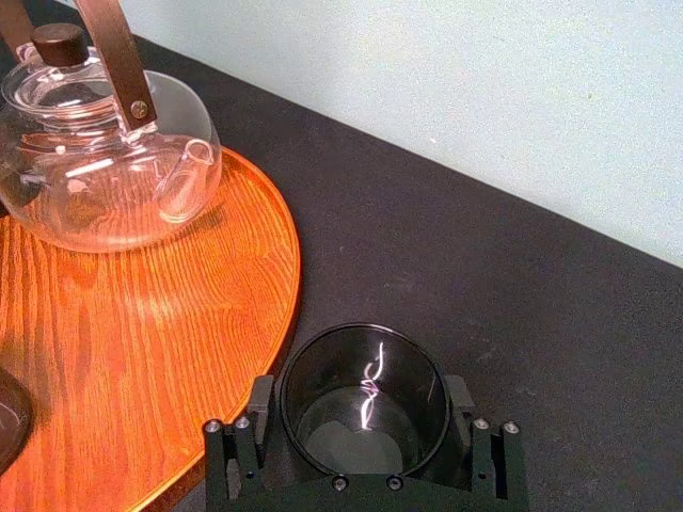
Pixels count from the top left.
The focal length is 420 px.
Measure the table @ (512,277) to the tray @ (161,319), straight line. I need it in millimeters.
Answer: 221mm
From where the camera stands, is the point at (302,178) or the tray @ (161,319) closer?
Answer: The tray @ (161,319)
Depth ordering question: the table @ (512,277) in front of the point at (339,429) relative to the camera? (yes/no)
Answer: No
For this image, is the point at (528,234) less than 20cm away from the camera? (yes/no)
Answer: No
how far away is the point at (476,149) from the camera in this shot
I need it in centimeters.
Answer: 33.6cm
